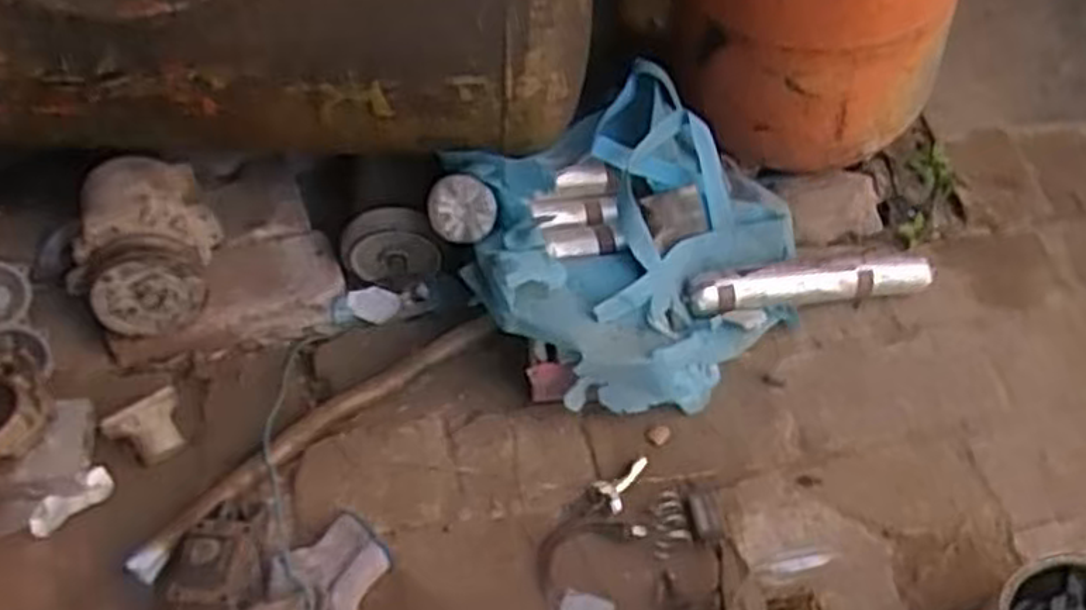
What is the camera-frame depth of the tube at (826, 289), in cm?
106.5
